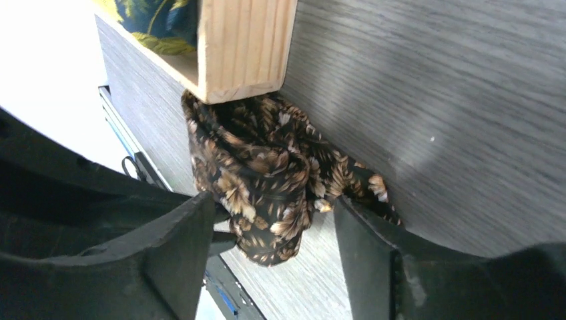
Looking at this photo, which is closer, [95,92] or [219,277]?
[219,277]

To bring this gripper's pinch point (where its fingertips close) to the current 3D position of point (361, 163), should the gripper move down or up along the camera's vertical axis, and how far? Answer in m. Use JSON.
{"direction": "up", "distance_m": 0.018}

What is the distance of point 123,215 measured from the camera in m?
0.143

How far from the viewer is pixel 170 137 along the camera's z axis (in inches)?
13.33

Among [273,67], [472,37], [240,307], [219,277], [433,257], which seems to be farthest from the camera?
[219,277]

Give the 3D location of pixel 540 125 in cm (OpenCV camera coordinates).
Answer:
(7.6, -1.1, 8.3)

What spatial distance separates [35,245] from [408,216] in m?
0.145

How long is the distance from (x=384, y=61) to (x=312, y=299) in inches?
6.74

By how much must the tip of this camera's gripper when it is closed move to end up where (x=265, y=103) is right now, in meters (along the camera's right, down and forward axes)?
(-0.005, -0.052, 0.013)

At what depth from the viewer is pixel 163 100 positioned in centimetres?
31.8

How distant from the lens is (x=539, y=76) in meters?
0.081

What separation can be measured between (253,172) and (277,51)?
0.063 metres

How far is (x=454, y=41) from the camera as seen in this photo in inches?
3.67

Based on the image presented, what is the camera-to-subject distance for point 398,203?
0.423ft

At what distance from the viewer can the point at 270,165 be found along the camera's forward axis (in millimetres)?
132

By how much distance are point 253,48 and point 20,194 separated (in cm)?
11.5

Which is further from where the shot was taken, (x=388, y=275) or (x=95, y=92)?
(x=95, y=92)

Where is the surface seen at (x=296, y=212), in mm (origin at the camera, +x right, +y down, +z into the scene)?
(8, 23, 139)

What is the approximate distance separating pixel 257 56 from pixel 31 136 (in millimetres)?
100

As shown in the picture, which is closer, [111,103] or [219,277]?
[219,277]

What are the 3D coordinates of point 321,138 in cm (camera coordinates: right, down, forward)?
(2.2, -1.3, 14.9)

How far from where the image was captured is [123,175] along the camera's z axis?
142 millimetres

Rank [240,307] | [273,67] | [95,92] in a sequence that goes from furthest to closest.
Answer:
[95,92] > [240,307] > [273,67]

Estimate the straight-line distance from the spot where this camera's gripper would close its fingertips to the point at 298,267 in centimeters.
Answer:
8.8

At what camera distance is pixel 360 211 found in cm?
11.4

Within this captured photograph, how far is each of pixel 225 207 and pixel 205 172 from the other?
23 millimetres

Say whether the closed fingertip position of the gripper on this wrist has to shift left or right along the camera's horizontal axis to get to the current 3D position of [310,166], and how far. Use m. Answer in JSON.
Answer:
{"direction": "right", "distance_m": 0.018}
